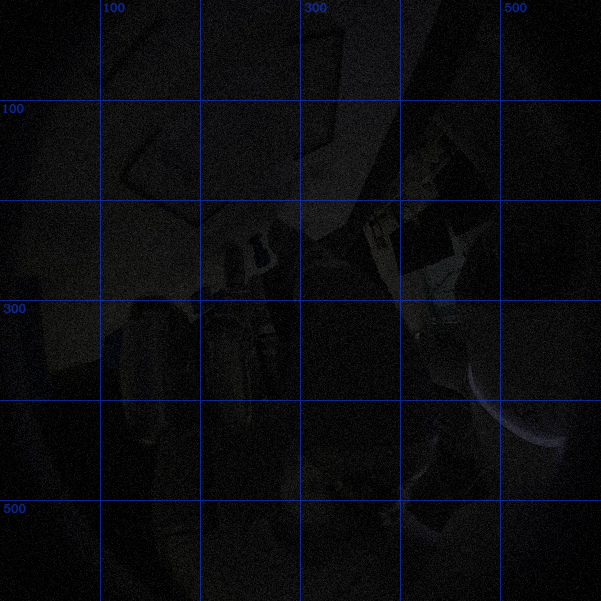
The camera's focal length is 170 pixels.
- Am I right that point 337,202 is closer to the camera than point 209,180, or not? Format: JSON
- {"answer": false}
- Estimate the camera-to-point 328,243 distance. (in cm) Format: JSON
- {"answer_cm": 34.6}
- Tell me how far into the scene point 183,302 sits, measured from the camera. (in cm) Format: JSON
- {"answer_cm": 16.9}
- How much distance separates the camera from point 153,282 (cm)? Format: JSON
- {"answer_cm": 10.6}
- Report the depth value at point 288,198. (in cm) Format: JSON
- {"answer_cm": 11.4}
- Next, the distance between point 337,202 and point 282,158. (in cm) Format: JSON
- {"answer_cm": 12.8}
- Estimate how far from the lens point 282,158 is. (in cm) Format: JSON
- {"answer_cm": 5.9}
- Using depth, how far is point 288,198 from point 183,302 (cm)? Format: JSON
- {"answer_cm": 15.0}
